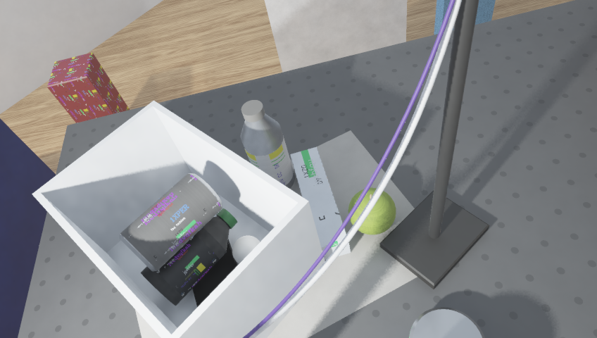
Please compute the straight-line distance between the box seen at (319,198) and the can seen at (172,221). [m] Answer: about 0.212 m
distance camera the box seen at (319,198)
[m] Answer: about 0.646 m
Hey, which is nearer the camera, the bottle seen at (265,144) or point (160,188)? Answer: the bottle seen at (265,144)
